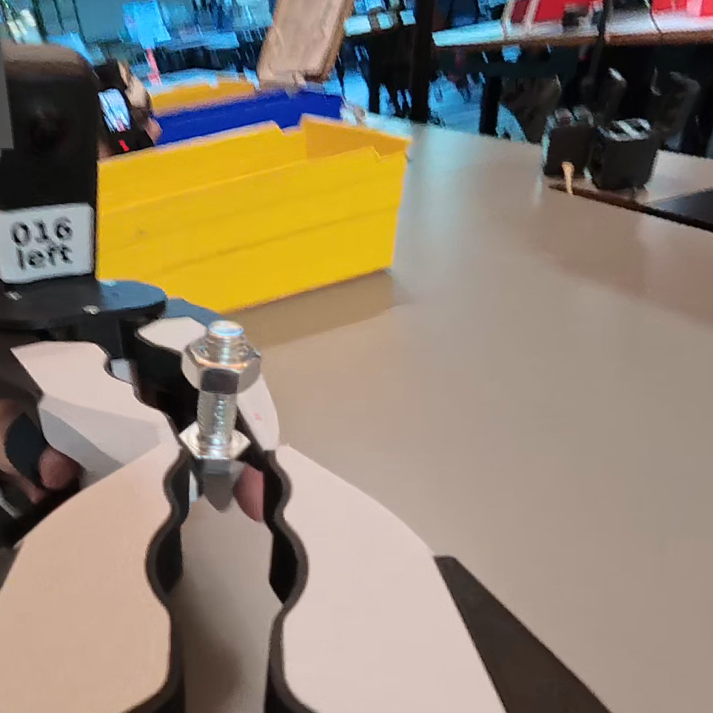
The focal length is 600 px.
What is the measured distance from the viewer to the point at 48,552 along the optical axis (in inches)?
3.21

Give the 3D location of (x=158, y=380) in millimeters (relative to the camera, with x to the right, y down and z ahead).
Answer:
(-70, 9, 197)

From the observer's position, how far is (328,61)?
1.271 metres

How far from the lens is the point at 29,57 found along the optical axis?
0.204 meters

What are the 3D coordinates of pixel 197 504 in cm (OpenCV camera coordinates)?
(-8.8, 8.0, 30.0)

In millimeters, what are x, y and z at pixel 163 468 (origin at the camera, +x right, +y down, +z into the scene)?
(-39, 22, 110)

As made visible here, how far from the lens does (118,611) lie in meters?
0.073

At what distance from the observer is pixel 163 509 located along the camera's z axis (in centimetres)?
9.8

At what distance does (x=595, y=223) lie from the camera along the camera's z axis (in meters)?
0.674

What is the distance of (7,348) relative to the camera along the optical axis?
184 millimetres

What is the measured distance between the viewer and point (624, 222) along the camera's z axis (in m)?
0.668

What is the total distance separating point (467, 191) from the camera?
2.712 ft
